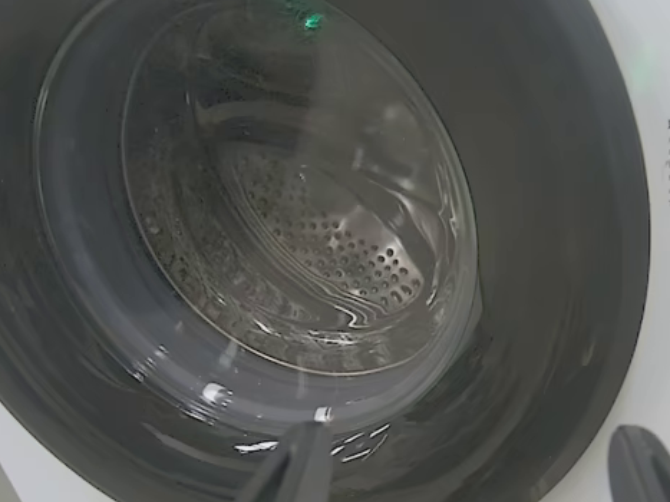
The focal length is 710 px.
1. Tell me which of the surface at (81,270) and the door located at (564,175) sits nearer to the lens.
the door located at (564,175)
